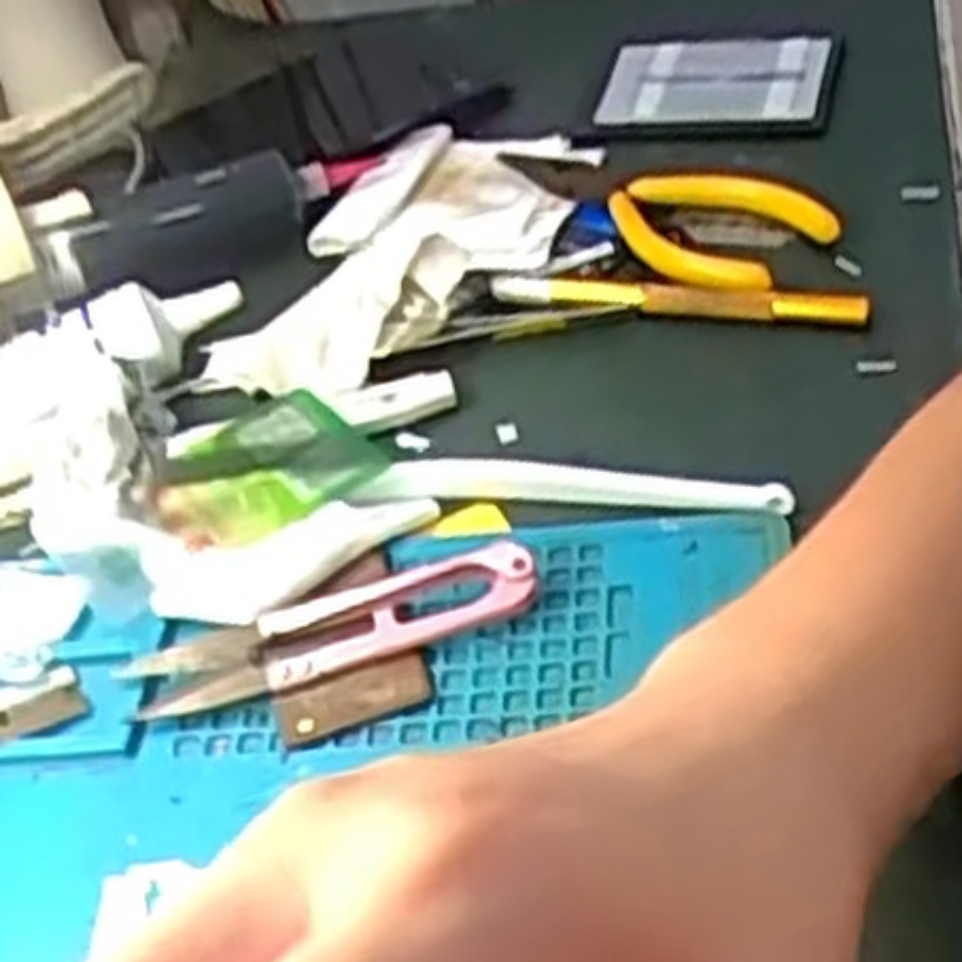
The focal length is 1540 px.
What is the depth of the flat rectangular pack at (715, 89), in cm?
53.5
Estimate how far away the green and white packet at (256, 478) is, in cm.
42.3
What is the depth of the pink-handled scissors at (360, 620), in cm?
37.5
